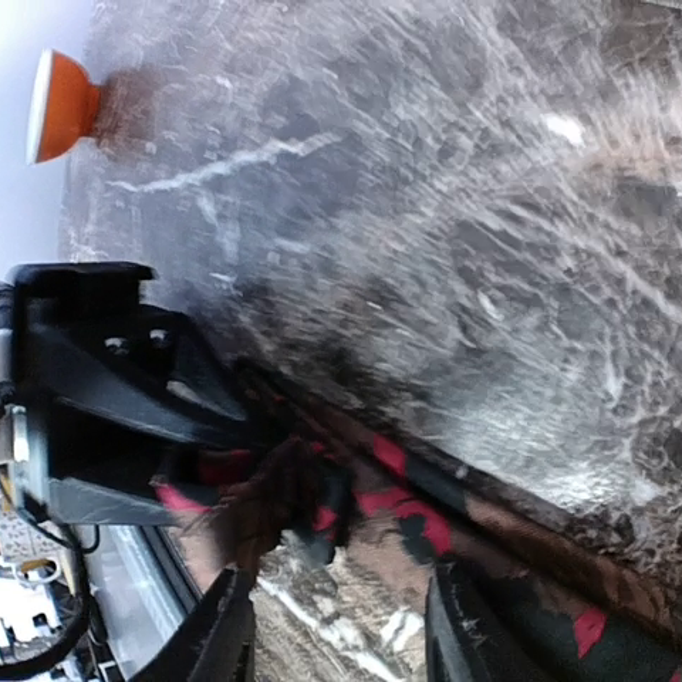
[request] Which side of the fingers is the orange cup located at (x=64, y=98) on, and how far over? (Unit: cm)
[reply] left 24.6 cm
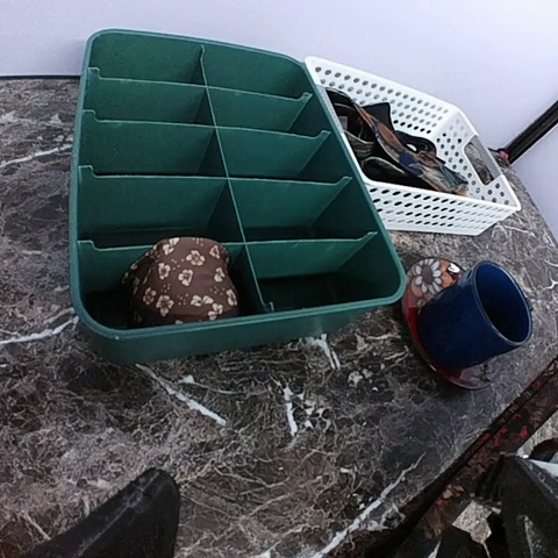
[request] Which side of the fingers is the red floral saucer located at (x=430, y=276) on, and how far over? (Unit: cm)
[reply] right 10.9 cm
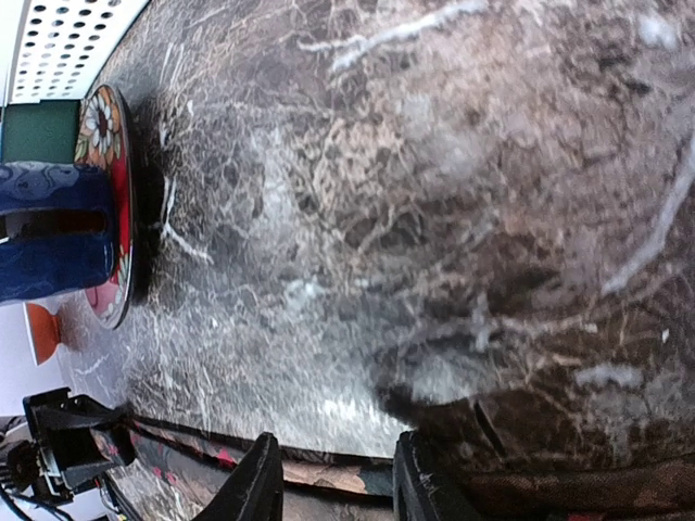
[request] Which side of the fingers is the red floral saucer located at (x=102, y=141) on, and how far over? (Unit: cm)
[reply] left 16.6 cm
